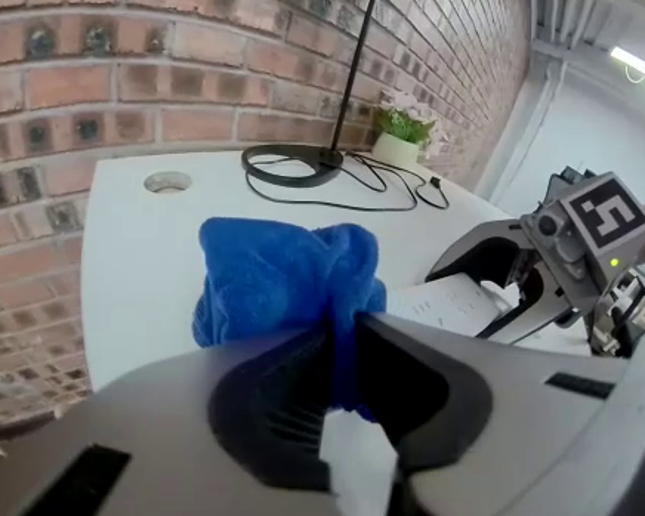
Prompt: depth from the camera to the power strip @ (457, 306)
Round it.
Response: roughly 16 centimetres

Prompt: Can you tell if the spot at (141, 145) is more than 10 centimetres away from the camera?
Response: yep

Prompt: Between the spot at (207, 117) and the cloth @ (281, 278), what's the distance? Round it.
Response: roughly 32 centimetres

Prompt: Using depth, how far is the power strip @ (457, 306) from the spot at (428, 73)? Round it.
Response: roughly 77 centimetres

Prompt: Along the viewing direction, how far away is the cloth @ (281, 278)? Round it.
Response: roughly 11 centimetres

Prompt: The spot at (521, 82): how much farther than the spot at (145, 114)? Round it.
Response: roughly 142 centimetres

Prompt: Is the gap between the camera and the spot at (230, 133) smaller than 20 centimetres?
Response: nope

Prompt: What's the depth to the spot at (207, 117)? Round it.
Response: roughly 28 centimetres

